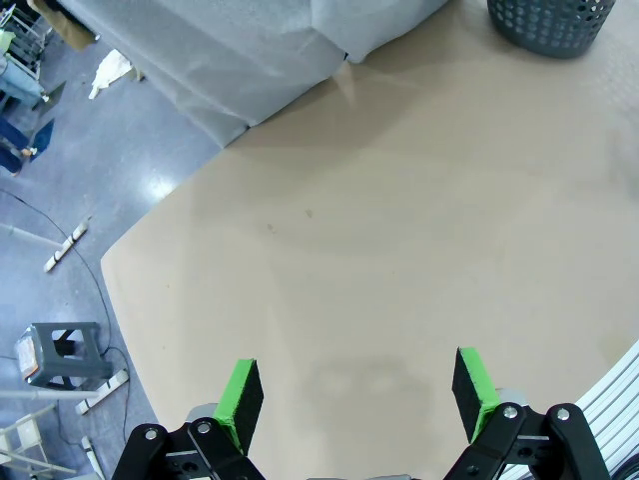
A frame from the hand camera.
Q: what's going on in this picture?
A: a robot gripper with black and green fingers is over a mostly empty tan table, with a grey cloth and a dark basket at the far edge and a workshop-like floor off to the left.
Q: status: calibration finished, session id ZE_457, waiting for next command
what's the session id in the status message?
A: ZE_457
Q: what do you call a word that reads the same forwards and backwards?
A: a palindrome
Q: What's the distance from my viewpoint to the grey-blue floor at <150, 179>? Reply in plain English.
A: The range from the camera to the grey-blue floor at <150, 179> is 175 cm.
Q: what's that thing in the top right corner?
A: it's a dark plastic basket with holes in its sides.
